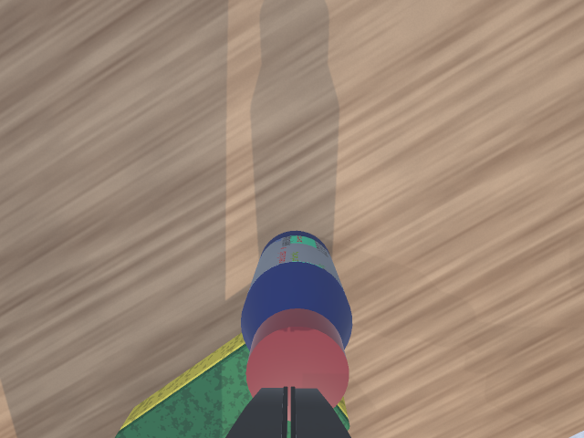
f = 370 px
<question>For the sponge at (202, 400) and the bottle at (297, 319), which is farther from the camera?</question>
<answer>sponge</answer>
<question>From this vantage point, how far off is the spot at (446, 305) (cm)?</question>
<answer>22.2</answer>
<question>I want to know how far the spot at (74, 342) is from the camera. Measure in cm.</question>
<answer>22.7</answer>
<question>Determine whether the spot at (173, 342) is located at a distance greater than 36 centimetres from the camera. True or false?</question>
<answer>false</answer>
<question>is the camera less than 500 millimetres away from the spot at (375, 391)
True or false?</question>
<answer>true</answer>
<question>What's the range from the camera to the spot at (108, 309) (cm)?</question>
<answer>22.3</answer>
